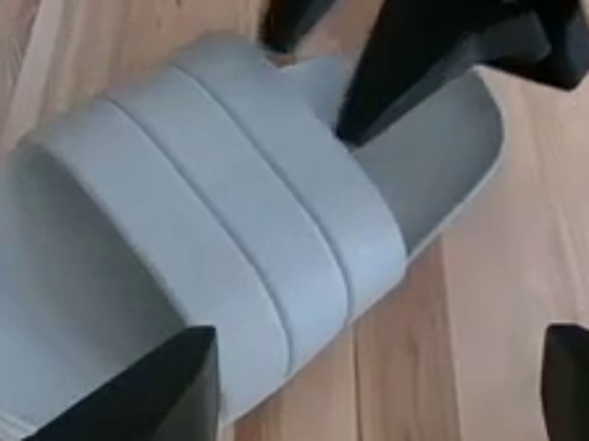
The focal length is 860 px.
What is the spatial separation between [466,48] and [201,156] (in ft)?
0.305

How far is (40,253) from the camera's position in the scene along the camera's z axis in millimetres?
244

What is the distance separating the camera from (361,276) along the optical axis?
0.247 meters

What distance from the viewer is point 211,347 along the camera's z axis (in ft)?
0.330

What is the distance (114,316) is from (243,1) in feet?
0.612

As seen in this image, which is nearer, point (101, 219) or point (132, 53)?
point (101, 219)

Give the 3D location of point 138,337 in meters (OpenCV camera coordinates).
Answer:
(-0.043, 0.032, 0.236)

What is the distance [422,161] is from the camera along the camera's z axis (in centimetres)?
34.0

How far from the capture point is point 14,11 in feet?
1.021

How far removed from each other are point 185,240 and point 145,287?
0.018 metres

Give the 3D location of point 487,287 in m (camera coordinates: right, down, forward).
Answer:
(0.080, 0.028, 0.353)

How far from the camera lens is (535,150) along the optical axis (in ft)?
1.378

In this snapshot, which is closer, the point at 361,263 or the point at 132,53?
the point at 361,263

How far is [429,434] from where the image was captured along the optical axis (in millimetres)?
299

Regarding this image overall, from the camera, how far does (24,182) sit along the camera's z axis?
243mm

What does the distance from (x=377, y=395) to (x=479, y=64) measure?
118 millimetres

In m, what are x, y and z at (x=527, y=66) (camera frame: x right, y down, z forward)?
(0.085, -0.056, 0.309)

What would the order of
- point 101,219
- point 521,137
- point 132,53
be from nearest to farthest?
point 101,219 < point 132,53 < point 521,137

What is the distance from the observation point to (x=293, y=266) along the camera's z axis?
0.779 ft

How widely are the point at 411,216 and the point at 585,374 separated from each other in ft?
0.762

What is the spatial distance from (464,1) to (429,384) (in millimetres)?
136

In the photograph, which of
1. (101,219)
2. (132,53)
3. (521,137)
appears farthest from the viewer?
(521,137)
